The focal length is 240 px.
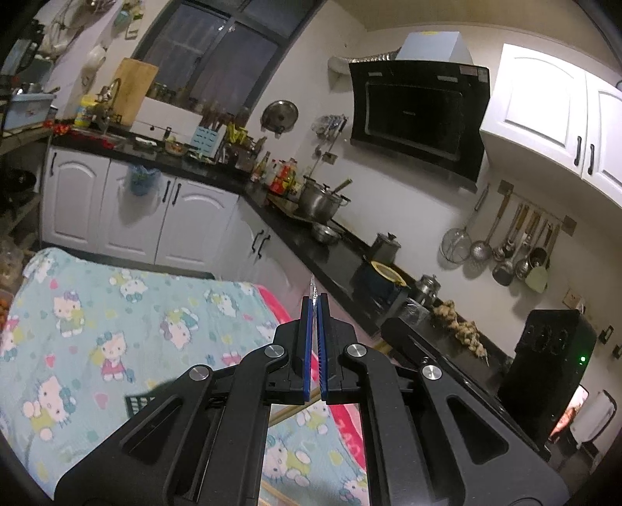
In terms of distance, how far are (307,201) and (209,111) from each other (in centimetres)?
110.8

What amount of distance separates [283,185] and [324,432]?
1516 millimetres

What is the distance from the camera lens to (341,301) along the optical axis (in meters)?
0.707

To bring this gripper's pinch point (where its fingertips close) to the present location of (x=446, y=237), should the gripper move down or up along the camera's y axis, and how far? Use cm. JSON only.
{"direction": "up", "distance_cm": 8.4}

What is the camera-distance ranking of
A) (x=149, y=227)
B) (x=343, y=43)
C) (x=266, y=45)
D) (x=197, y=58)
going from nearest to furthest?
1. (x=149, y=227)
2. (x=197, y=58)
3. (x=266, y=45)
4. (x=343, y=43)

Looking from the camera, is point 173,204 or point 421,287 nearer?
point 421,287

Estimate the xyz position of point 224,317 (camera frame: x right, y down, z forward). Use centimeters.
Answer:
(-23.2, 18.6, 59.4)

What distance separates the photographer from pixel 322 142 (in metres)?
1.789

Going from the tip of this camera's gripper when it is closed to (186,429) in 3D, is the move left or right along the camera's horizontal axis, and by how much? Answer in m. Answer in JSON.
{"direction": "left", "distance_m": 0.031}

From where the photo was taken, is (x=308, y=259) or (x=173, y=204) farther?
(x=173, y=204)

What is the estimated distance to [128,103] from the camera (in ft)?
3.463

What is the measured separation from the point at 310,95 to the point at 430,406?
2.211 metres

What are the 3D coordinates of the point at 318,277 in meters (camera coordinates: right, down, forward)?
(0.027, 0.099, 0.791)

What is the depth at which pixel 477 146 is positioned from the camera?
788 millimetres

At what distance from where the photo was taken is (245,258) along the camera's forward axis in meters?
1.226

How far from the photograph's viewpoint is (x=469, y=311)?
879 millimetres

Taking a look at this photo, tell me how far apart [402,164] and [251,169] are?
110.8 centimetres

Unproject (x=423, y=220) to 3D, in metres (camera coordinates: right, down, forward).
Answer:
(0.575, -0.136, 1.119)

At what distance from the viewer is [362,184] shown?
4.762ft

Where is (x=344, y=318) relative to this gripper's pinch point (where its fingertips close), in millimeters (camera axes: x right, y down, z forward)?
(102, 177, 567)

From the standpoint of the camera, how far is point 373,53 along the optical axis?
154.3cm

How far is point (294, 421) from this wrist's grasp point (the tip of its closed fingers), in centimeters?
41.9

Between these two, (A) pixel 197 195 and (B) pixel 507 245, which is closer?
(B) pixel 507 245

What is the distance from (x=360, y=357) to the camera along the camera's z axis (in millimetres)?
74

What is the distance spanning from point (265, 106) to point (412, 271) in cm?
162.0

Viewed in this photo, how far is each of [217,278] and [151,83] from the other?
1.486 metres

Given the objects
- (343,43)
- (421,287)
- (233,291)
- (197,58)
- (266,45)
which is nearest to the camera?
(233,291)
